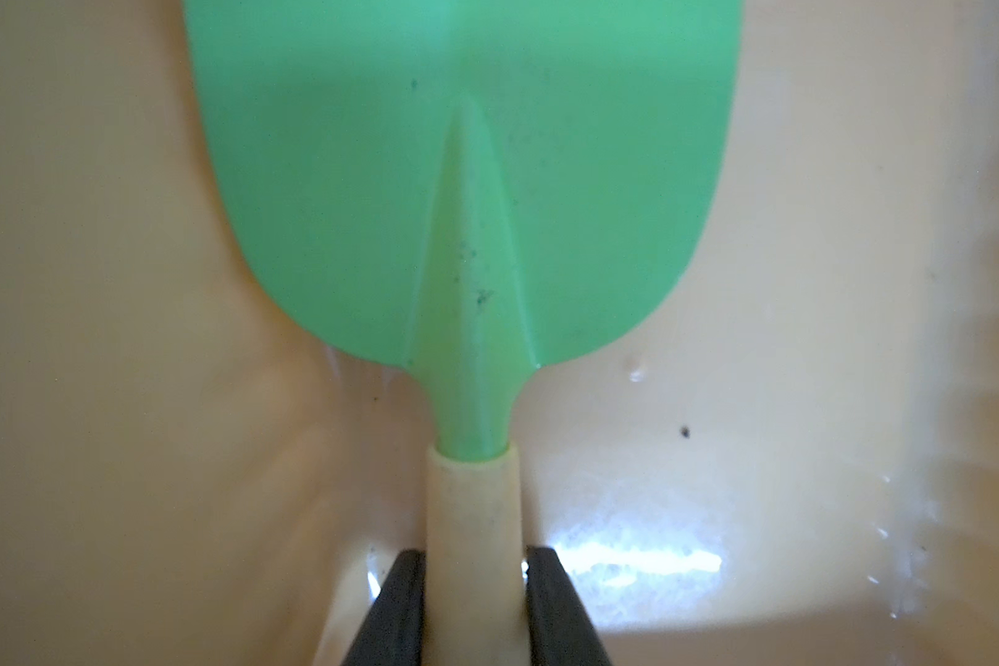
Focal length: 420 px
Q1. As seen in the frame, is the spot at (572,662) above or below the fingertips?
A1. Below

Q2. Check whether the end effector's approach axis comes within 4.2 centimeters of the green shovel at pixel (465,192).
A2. No

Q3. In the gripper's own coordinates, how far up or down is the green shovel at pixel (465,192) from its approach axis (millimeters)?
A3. Up by 77 millimeters

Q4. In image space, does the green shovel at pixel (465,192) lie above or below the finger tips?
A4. Above

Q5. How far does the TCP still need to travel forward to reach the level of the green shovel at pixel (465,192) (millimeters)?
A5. 7 millimeters

